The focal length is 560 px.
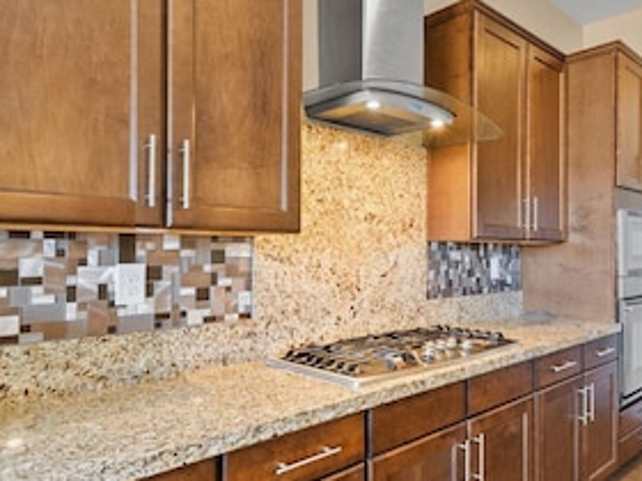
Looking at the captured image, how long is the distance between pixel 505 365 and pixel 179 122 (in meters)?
1.36

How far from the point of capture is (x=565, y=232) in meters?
2.96

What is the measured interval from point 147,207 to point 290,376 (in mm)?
666

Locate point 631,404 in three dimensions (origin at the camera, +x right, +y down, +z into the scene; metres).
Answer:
(1.72, 0.91, 2.81)

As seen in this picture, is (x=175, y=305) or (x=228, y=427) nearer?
(x=228, y=427)

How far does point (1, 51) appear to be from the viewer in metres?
1.29

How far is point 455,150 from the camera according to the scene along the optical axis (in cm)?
254

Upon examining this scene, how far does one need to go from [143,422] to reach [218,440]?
0.21 metres

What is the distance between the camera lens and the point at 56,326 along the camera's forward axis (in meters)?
1.63

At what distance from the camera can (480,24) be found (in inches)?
93.2

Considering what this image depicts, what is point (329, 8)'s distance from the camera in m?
2.16

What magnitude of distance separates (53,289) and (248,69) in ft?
2.55

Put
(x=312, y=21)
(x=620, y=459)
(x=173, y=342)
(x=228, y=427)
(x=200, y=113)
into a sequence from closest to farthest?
(x=228, y=427)
(x=200, y=113)
(x=173, y=342)
(x=312, y=21)
(x=620, y=459)

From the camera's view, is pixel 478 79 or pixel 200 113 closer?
pixel 200 113

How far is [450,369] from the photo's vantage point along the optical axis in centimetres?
177

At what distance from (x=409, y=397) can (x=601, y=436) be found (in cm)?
153

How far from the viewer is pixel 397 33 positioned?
6.79ft

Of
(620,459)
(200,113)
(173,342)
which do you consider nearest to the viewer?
(200,113)

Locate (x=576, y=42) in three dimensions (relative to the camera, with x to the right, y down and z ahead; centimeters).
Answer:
(188, -145, 384)

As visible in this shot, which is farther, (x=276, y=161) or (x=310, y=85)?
(x=310, y=85)

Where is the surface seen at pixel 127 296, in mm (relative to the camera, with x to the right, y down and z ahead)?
(-526, 164, 1736)

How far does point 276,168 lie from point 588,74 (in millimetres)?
2164

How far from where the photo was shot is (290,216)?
1711 mm
